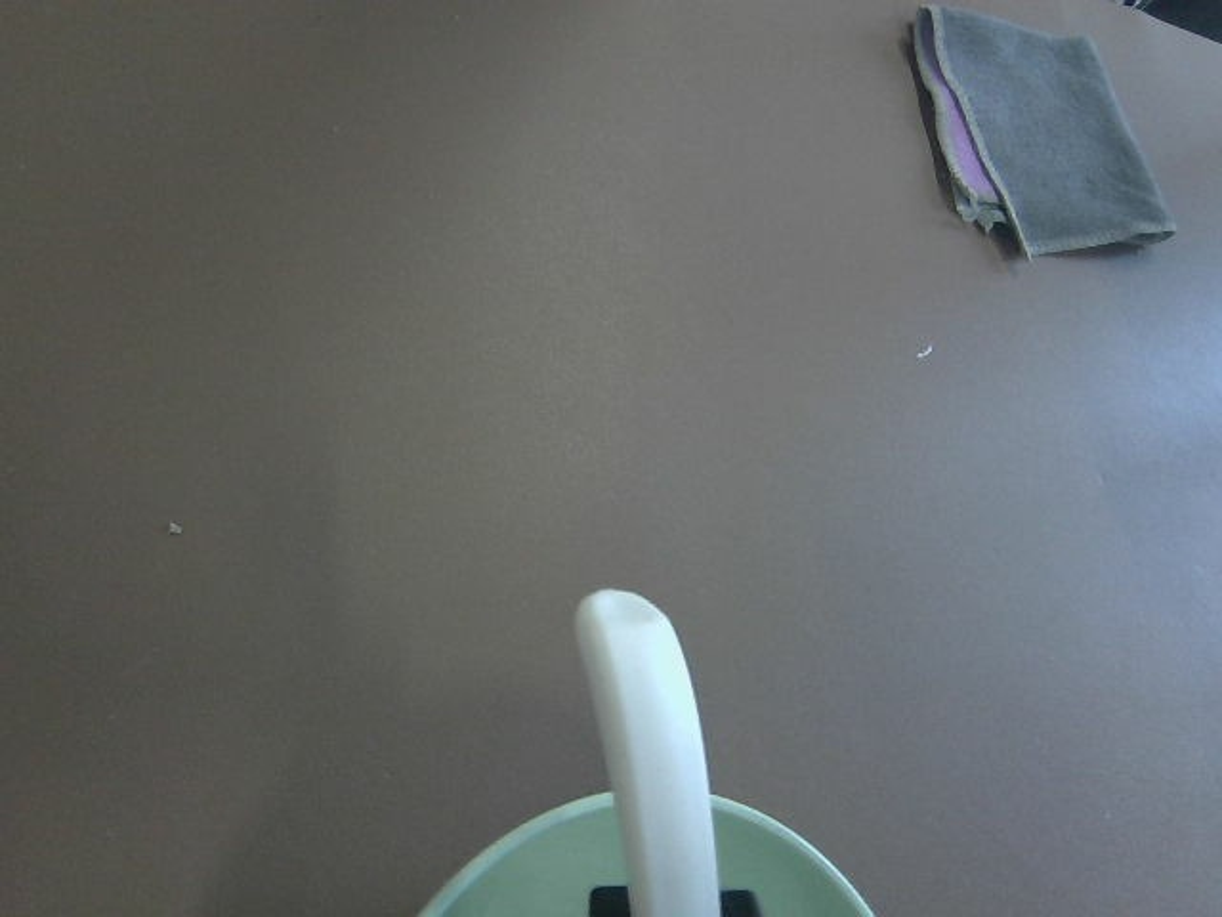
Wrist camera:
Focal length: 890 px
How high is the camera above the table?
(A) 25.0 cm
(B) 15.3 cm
(A)
